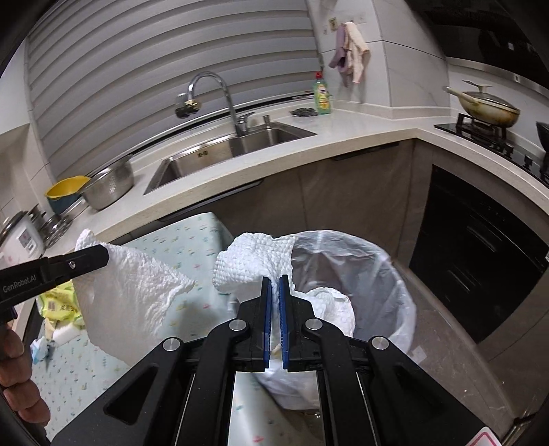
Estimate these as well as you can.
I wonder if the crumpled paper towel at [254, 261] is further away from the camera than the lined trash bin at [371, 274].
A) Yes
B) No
B
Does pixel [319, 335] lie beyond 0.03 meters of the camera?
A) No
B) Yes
B
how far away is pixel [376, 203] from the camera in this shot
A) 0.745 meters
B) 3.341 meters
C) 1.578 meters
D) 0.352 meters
A
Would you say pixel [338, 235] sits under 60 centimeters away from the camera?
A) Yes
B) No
A
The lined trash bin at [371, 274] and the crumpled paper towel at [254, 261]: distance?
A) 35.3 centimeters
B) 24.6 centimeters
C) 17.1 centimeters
B
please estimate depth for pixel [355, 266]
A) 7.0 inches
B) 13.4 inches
B
